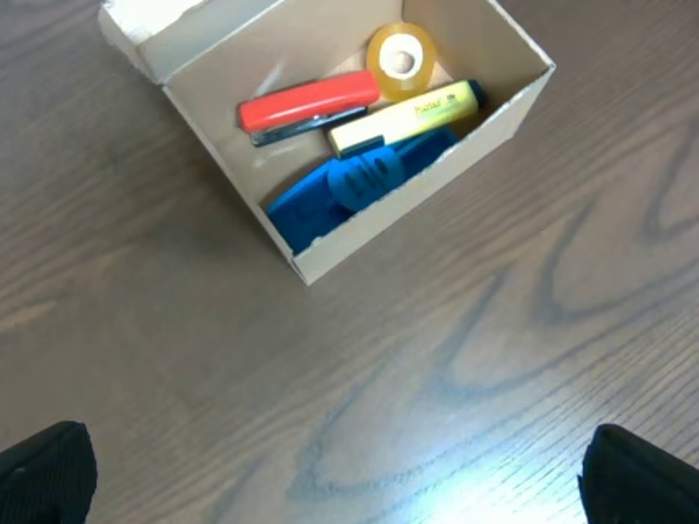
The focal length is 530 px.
<question>Can you estimate how far the spot at pixel <138, 503> is from the spot at pixel <429, 469>? I need it in centimetres.</question>
<answer>20.1 cm</answer>
<question>What is the depth value of the spot at pixel <542, 372>? I need it in centimetres.</question>
<answer>36.8 cm</answer>
<question>Give me the direct distance from the spot at pixel <406, 162> to the spot at pixel <472, 27>. I need it in centimetres.</question>
<answer>9.6 cm</answer>
<question>Give the depth of the spot at pixel <472, 27> relative to the camera. I need it in centimetres.</question>
<answer>34.6 cm</answer>
<question>Is the spot at pixel <608, 64> less than 80 cm away from where the picture was taken? Write 1 for yes and 0 for no.</question>
<answer>1</answer>
<question>Let me know the depth of the spot at pixel <429, 469>. I need it in centimetres.</question>
<answer>35.8 cm</answer>
<question>Given 26 cm, is the spot at pixel <138, 503> nearer the camera than that? Write 1 for yes and 0 for no.</question>
<answer>0</answer>
